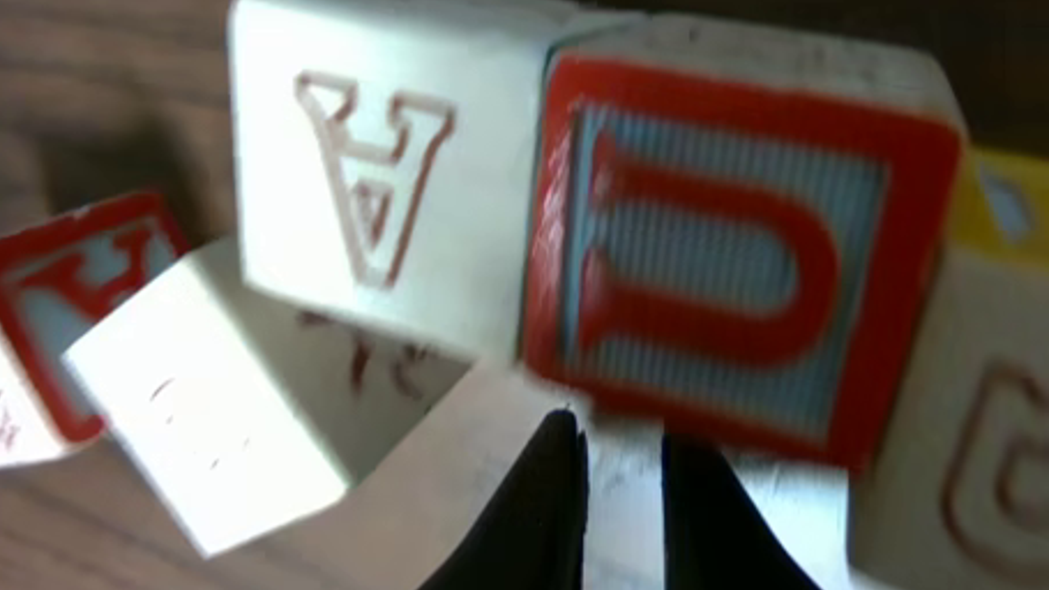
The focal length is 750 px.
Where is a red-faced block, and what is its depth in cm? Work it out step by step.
Location: (750, 144)
Endpoints: (537, 194), (927, 267)
Size in the image = √((927 - 537)² + (267 - 194)²) = 397 px
Real size ≈ 2.9 cm
Depth = focal length × real size / size in the image = 750 × 2.9 / 397 = 5.5 cm
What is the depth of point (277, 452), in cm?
8.0
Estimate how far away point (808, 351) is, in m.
0.054
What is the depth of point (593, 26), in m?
0.067
